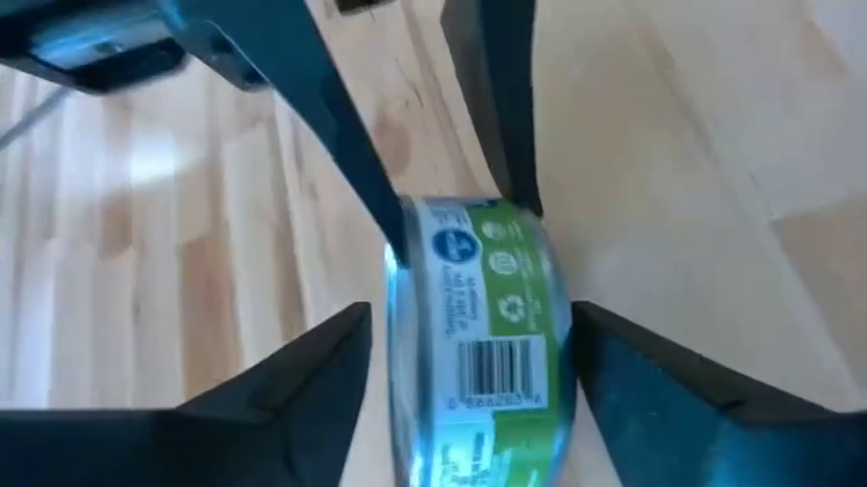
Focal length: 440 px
Give me the fingertip distance to the silver-lidded tin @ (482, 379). Give it in centimetres. A rough figure will do.
Answer:
about 2 cm
